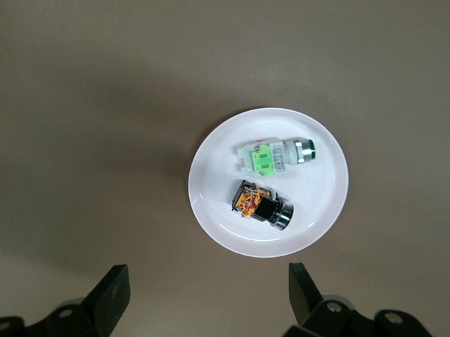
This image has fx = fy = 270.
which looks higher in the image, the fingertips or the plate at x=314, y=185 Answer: The plate at x=314, y=185
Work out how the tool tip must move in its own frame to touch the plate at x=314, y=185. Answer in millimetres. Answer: Right: 119 mm, then up: 21 mm, then forward: 168 mm
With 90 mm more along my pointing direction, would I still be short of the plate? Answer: Yes
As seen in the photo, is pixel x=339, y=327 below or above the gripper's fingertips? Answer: Below
